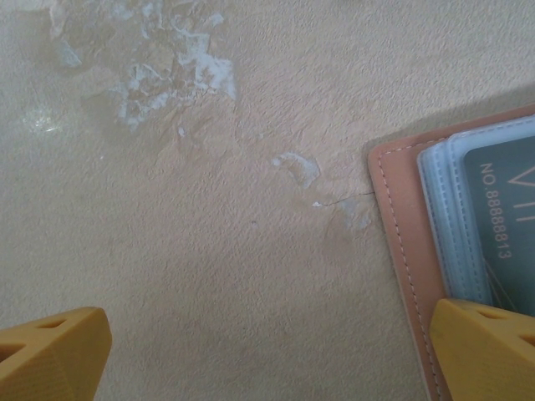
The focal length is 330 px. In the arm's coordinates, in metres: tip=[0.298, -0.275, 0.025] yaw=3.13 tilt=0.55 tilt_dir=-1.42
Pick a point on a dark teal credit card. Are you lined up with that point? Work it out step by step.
Dark teal credit card: at (500, 170)
Going straight down, the gripper lands at: (269, 309)
Error right in the image ~ 0.063 m
Error up in the image ~ 0.042 m
Image right, in the arm's axes = (cos(yaw), sin(yaw)) = (cos(3.13), sin(3.13)) = (-1.000, 0.012)
Image up, in the arm's axes = (-sin(yaw), cos(yaw)) = (-0.012, -1.000)
Move = error right * image right + error up * image up = 0.063 * (-1.000, 0.012) + 0.042 * (-0.012, -1.000) = (-0.064, -0.041) m
Target = tip + move = (0.298, -0.275) + (-0.064, -0.041) = (0.234, -0.316) m
Distance to move = sqrt((-0.064)**2 + (-0.041)**2) = 0.076 m
Lined up (within 0.02 m)? 0.076 >= 0.02, so no
